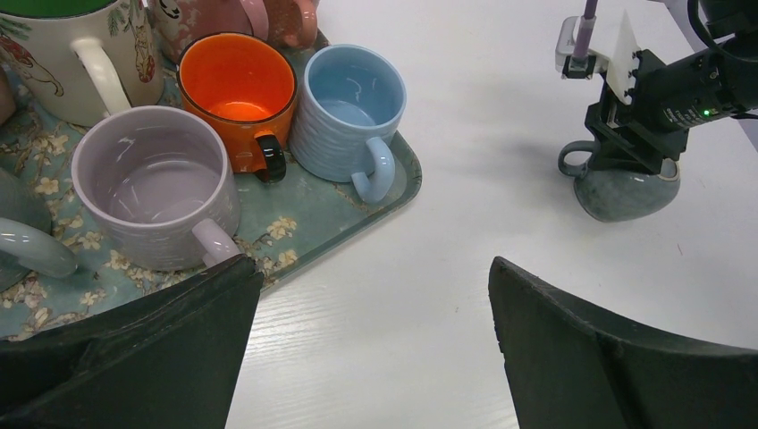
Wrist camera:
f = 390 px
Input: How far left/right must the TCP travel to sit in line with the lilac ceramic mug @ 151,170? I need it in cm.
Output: 19.3 cm left or so.
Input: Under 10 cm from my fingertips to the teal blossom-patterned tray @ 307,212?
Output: no
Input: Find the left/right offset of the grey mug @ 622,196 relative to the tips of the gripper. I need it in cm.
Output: 26.6 cm right, more or less.
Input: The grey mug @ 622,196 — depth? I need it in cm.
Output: Depth: 42.6 cm.
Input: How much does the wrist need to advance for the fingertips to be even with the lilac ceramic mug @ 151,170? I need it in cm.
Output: Close to 15.3 cm.
